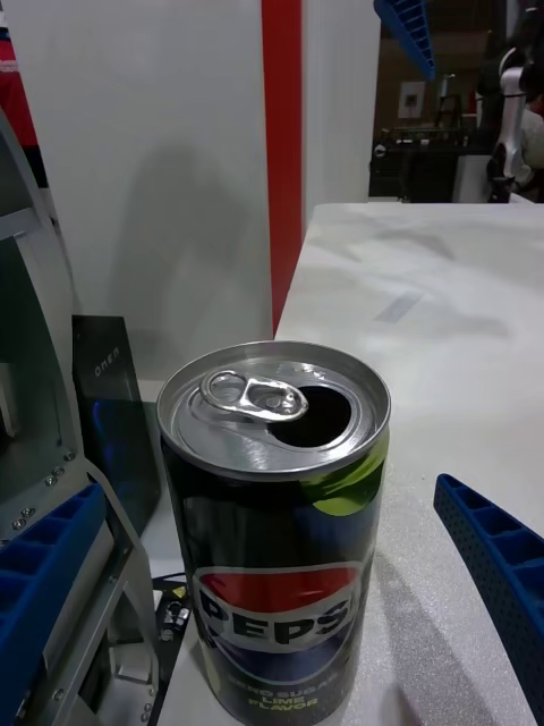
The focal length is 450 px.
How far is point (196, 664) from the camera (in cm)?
14.1
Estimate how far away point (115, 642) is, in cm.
43.9
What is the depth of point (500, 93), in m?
1.962
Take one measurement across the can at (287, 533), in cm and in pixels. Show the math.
Physical size: about 4.5 cm
Edge pixels: (178, 533), (375, 533)
Apparent size = 375 - 178 = 197 px
